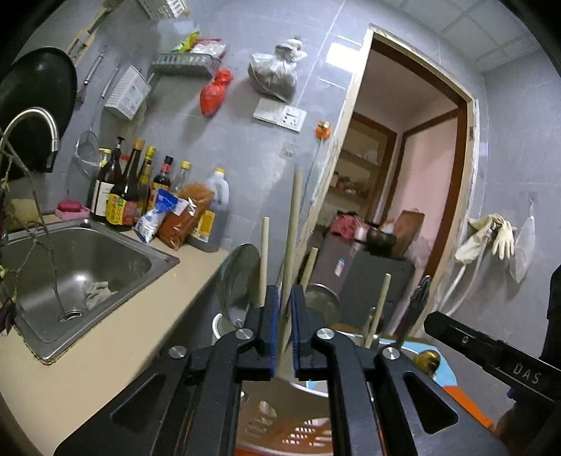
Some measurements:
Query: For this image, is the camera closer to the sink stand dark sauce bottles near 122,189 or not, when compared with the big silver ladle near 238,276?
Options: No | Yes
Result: No
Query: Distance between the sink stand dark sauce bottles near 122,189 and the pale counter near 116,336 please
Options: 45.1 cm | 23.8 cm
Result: 45.1 cm
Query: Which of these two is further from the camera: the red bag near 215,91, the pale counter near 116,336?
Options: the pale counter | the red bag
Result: the red bag
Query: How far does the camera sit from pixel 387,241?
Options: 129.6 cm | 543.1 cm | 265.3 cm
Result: 129.6 cm
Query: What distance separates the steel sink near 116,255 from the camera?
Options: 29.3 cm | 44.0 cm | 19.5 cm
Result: 44.0 cm
